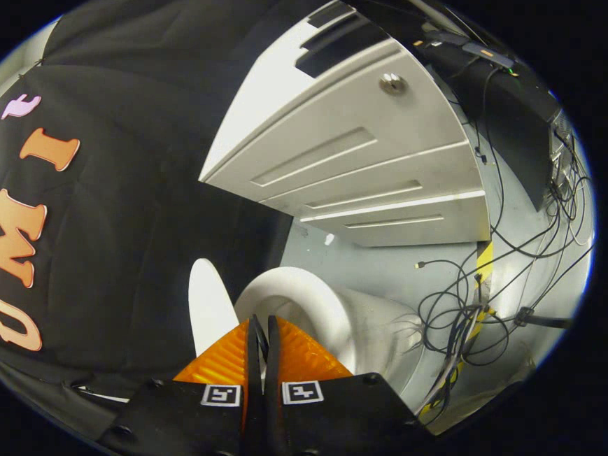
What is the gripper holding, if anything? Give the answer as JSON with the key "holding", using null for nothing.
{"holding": null}
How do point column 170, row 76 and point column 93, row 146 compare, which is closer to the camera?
point column 93, row 146
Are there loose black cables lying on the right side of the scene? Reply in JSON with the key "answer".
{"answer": "yes"}
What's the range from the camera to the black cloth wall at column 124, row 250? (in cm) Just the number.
78.1
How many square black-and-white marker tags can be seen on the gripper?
There are two square marker tags on the gripper.
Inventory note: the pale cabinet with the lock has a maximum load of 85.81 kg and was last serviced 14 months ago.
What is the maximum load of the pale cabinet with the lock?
The cabinet's maximum load is 85.81 kg.
